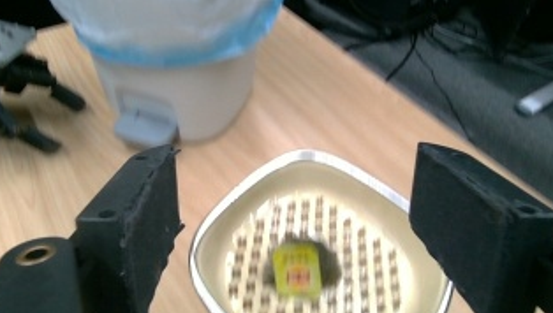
Query: How much distance separates the camera from the canister at pixel (242, 220)? [cm] Return JSON.
Result: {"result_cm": 27}
Query: which of the point at (395, 213) and the point at (294, 106) does the camera see from farther away
Return JSON.
Result: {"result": "point at (294, 106)"}
Query: Any idea how far the canister at pixel (242, 220) is from the point at (536, 259)? [cm] Return JSON.
Result: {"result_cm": 21}
Query: From this vantage point, how far off is the point at (97, 14)? [cm] Return JSON.
Result: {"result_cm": 32}
Query: In three-dimensional space, how far apart are the point at (412, 14) and the point at (199, 287)? [cm] Return JSON.
Result: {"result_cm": 186}
Query: The point at (536, 259) is how far from the camera? [cm] Return JSON.
Result: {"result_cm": 7}
